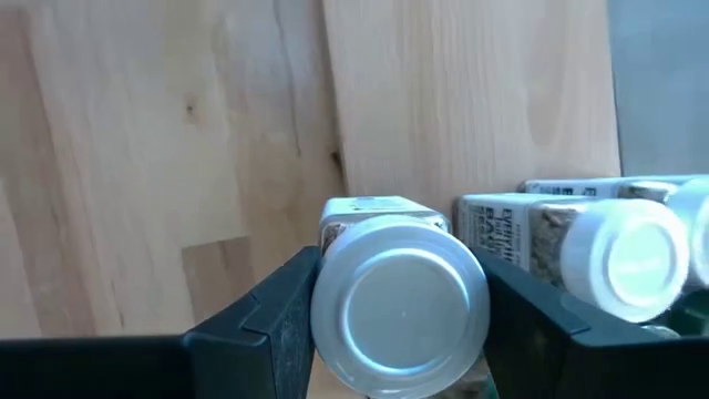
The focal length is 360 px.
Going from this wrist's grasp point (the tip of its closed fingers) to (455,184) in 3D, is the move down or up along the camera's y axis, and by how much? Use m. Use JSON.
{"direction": "up", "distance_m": 0.029}

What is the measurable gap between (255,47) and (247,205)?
10.6cm

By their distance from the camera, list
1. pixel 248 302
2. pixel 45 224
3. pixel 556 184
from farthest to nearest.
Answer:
pixel 45 224 → pixel 556 184 → pixel 248 302

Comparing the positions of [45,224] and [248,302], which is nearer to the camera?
[248,302]

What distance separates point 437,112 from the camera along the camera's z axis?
21.8 centimetres

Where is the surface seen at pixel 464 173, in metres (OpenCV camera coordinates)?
(0.064, -0.017, 0.223)

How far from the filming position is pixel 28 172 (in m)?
0.21

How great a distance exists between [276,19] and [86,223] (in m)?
0.18

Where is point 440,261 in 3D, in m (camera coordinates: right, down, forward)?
(0.018, 0.014, 0.083)

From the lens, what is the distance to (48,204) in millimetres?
218

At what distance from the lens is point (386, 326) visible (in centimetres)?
8.3

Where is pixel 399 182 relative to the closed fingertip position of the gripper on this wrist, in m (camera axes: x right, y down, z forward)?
(0.012, -0.030, 0.106)

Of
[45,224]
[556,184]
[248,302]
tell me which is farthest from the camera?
[45,224]

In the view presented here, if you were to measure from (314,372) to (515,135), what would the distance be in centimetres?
21.2

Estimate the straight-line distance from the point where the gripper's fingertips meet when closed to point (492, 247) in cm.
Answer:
8.7

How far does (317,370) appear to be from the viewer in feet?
0.84

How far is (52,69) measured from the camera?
21.5cm

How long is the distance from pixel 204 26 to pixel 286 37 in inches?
2.06

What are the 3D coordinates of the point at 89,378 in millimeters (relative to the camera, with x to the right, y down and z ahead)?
(-27, 18, 36)

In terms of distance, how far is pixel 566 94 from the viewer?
0.23 meters

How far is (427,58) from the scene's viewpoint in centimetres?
21.5

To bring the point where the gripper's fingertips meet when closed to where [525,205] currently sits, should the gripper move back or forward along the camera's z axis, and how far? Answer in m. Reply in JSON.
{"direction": "forward", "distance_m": 0.046}

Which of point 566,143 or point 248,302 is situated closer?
point 248,302

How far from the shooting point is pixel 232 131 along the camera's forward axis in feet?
0.78

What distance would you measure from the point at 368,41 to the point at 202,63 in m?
0.11

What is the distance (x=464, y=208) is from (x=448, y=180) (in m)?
0.02

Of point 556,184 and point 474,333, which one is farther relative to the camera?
point 556,184
